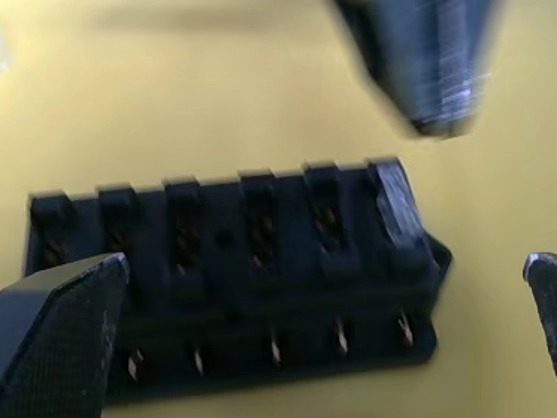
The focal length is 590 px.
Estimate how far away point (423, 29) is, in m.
0.08
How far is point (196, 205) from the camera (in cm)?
12.8
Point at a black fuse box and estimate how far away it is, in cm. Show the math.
Position in the image: (269, 279)
Endpoints: (229, 183), (251, 384)
Span in pixels = sqrt((251 - 229)**2 + (384 - 183)**2) = 202 px
Actual span ~ 4.5 cm
Distance from the camera = focal length * actual span / span in pixels = 590 * 4.5 / 202 = 13.1 cm
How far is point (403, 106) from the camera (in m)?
0.08
